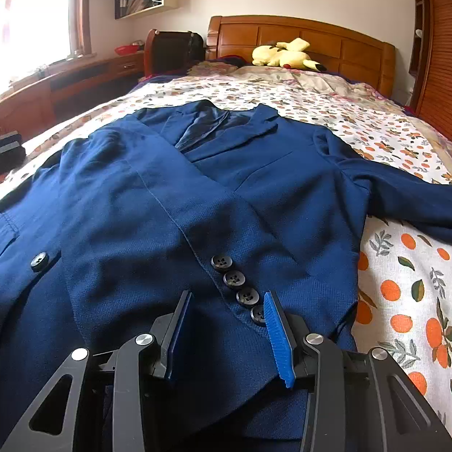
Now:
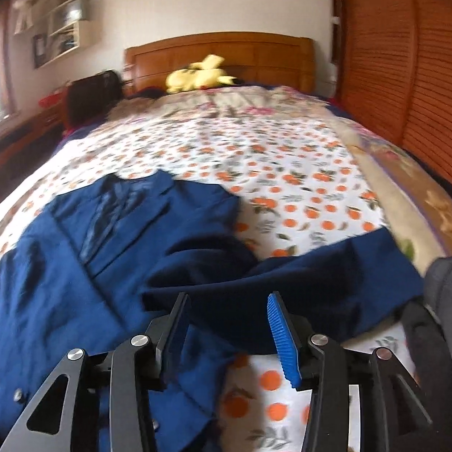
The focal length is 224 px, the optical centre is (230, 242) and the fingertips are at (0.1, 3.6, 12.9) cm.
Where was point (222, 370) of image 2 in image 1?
[354, 260]
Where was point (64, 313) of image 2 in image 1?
[149, 179]
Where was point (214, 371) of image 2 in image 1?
[347, 257]
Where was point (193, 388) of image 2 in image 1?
[327, 273]
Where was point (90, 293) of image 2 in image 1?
[188, 169]
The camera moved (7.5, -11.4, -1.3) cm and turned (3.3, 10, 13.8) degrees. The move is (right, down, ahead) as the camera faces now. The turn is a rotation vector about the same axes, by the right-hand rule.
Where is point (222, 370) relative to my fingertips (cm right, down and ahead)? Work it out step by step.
In image 1: (354, 260)
Lens distortion: too large to triangulate
Depth: about 17.6 cm
Right of the camera: about -0.8 cm
Down from the camera: about 11.5 cm
From the fingertips = (right, down, depth) - fingertips = (-0.8, 11.5, 17.6) - (0.1, 3.6, 12.9) = (-0.9, 7.9, 4.7) cm
Between the fingers? no
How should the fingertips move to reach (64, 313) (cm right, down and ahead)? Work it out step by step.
In image 1: (149, 179)
Lens distortion: too large to triangulate
Depth: about 21.1 cm
Right of the camera: about -20.7 cm
Down from the camera: about 8.9 cm
From the fingertips = (right, down, depth) - fingertips = (-20.7, 8.9, 21.1) - (0.1, 3.6, 12.9) = (-20.8, 5.3, 8.2) cm
Between the fingers? no
